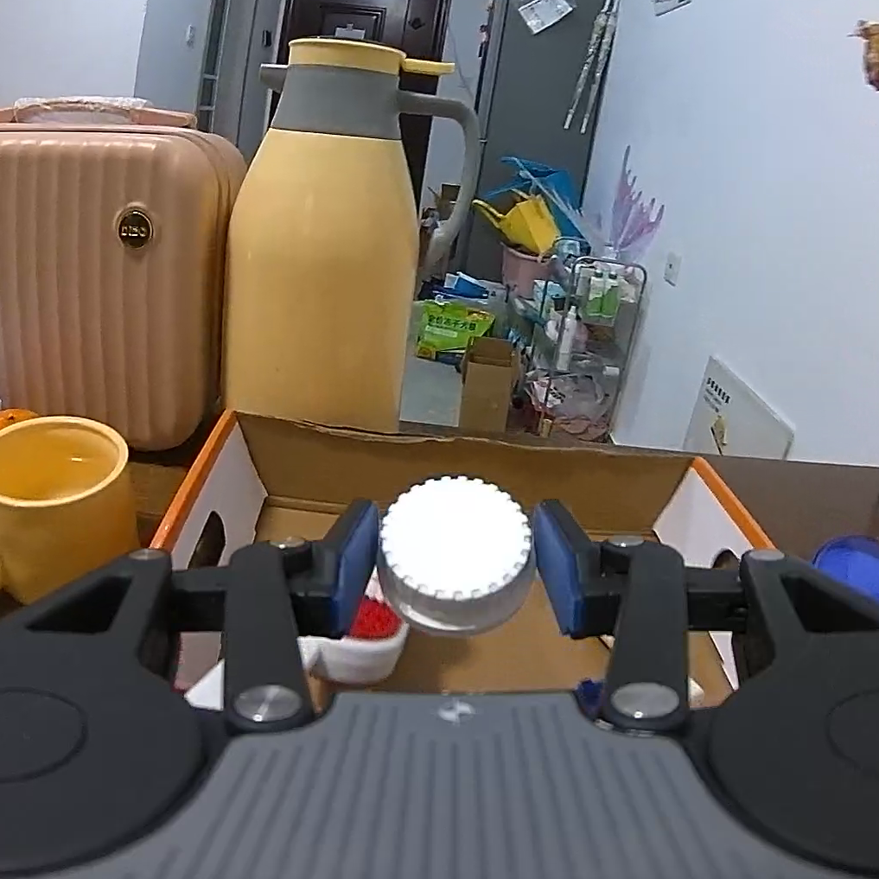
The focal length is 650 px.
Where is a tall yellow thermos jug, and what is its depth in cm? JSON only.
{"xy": [324, 218], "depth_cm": 40.0}
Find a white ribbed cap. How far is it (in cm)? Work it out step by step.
Location: (454, 538)
Edges: (379, 556), (532, 556)
Apparent size = 532 - 379 = 153 px
Real size: about 3.3 cm
Distance = focal length * real size / apparent size = 650 * 3.3 / 153 = 14.0 cm
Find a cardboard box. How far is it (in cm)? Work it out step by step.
Location: (493, 362)
Edges: (462, 383), (514, 386)
Apparent size = sqrt((514 - 462)^2 + (386 - 383)^2) = 52 px
Real size: about 17.4 cm
Distance = focal length * real size / apparent size = 650 * 17.4 / 52 = 217.5 cm
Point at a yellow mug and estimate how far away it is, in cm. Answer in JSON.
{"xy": [17, 472], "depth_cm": 31.5}
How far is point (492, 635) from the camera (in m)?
0.34
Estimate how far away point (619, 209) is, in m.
2.37
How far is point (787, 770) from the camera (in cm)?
4.6
